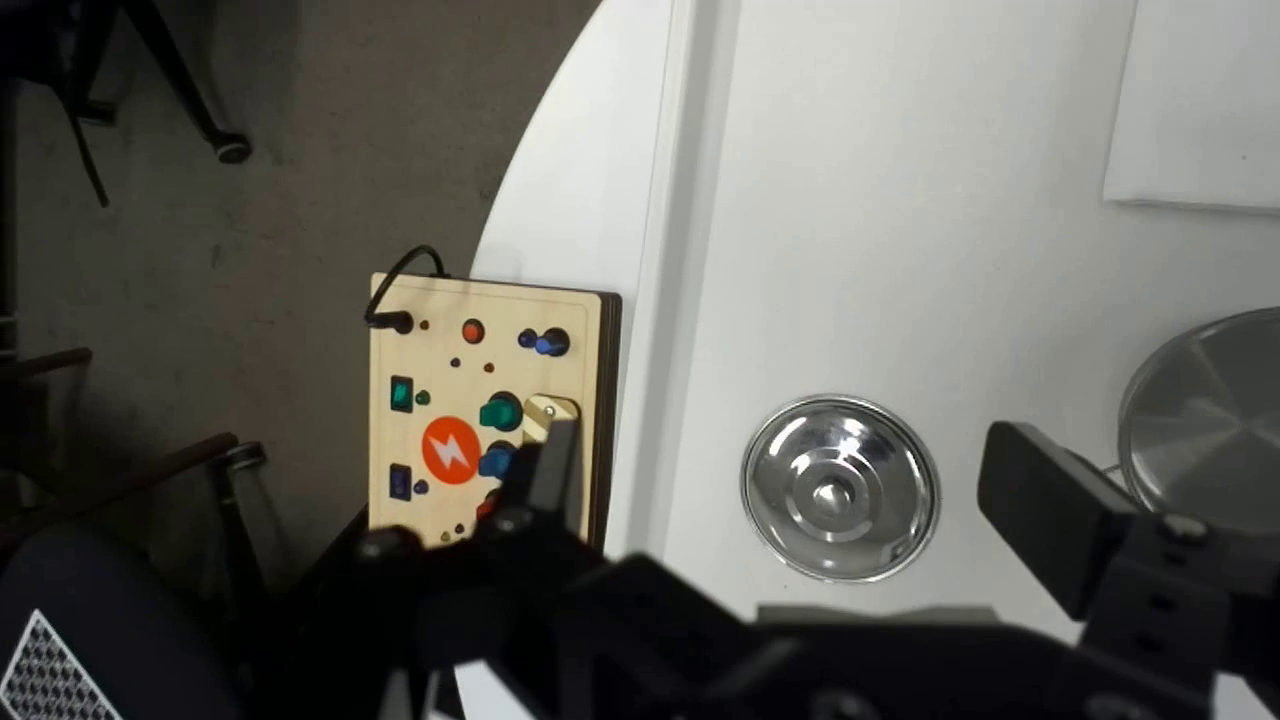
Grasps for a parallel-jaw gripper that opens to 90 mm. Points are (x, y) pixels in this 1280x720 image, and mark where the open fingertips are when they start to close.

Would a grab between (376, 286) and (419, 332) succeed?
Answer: Yes

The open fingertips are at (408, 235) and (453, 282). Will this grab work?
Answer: No

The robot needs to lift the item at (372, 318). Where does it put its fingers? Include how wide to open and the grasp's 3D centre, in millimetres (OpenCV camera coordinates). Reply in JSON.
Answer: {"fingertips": [[400, 279], [419, 315]], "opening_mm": 24, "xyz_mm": [-128, -35, 407]}

